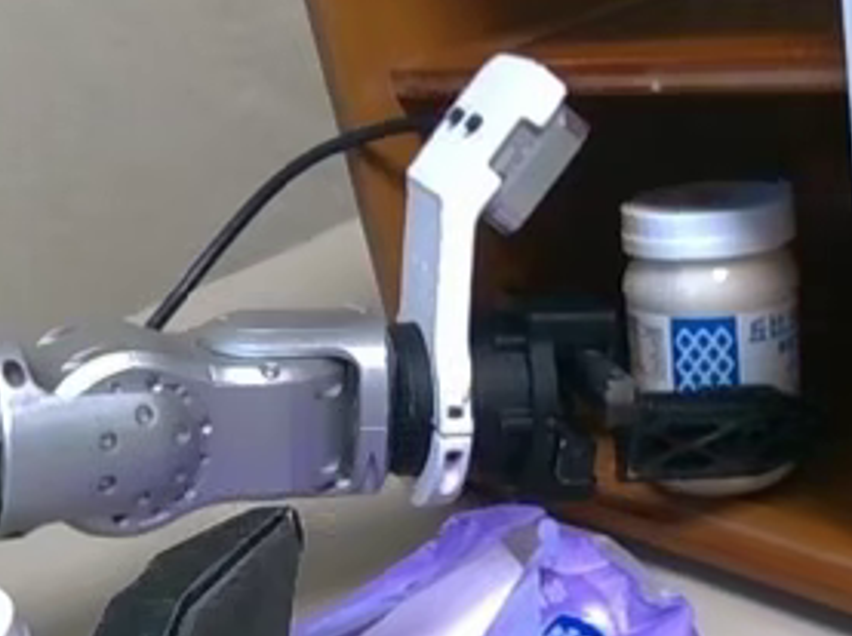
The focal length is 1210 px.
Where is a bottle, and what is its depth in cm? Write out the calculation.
Position in the image: (712, 271)
Opposite edges: (710, 182), (710, 385)
Size in the image = 385 - 182 = 203 px
Physical size: about 6.3 cm
Depth = focal length * physical size / size in the image = 1210 * 6.3 / 203 = 37.6 cm
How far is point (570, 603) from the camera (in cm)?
31.0
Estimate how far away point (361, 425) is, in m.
0.350
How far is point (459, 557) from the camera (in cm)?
32.0
